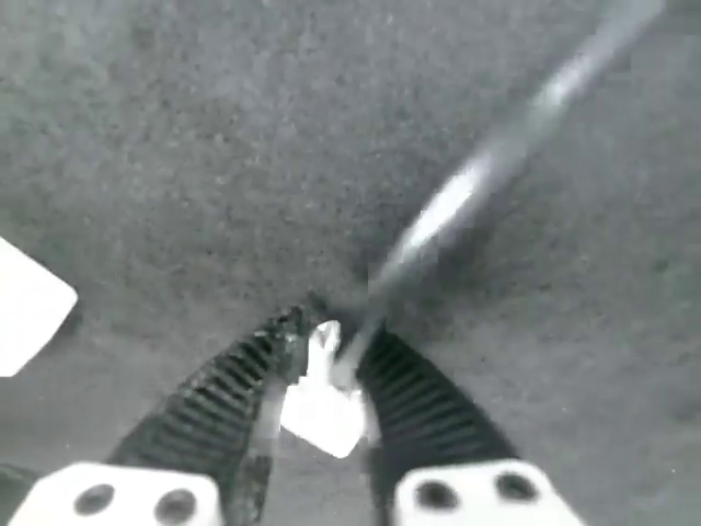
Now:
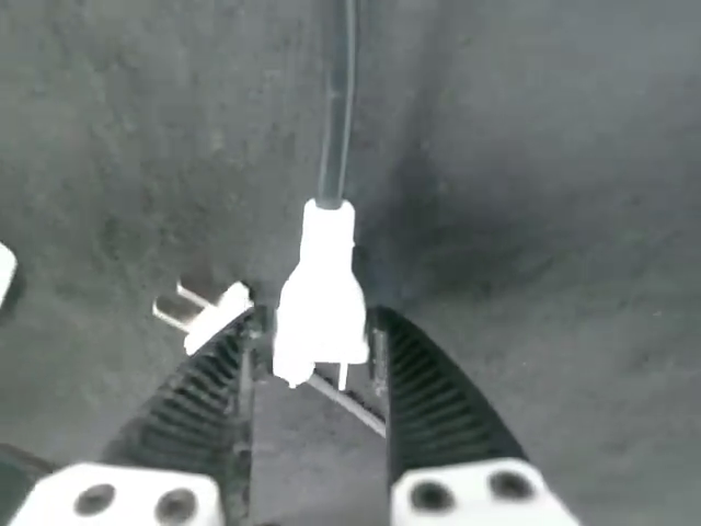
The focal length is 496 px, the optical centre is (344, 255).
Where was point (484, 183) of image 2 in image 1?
[568, 251]
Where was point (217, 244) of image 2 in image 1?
[289, 293]
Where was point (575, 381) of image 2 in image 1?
[621, 430]
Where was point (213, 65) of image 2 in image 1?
[319, 133]
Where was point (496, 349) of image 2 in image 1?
[550, 398]
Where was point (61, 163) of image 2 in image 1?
[144, 213]
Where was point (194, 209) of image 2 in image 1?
[272, 261]
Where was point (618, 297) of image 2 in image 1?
[677, 357]
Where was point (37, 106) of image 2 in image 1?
[129, 159]
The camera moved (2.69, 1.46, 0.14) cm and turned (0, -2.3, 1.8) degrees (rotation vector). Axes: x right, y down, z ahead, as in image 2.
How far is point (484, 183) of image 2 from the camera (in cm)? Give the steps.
In image 1: (568, 251)
Lens distortion: small
Corrected for the turn = (568, 251) rotated by (0, 2.3, -1.8) degrees = (592, 243)
Disparity in x = 592 - 484 = 108 px
Pixels from centre = 592 - 344 = 248 px
Depth = (focal length * move right - pixels from centre * move ahead) / disparity = (496 * 2.69 - 248 * 0.14) / 108 = (1334.24 - 34.72) / 108 = 1299.52 / 108 = 12.0 cm
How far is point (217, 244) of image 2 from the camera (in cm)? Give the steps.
In image 1: (289, 293)
Lens distortion: small
Corrected for the turn = (289, 293) rotated by (0, 2.3, -1.8) degrees = (310, 294)
Disparity in x = 310 - 217 = 93 px
Pixels from centre = 310 - 344 = -34 px
Depth = (focal length * move right - pixels from centre * move ahead) / disparity = (496 * 2.69 - (-34) * 0.14) / 93 = (1334.24 - (-4.76)) / 93 = 1339 / 93 = 14.4 cm
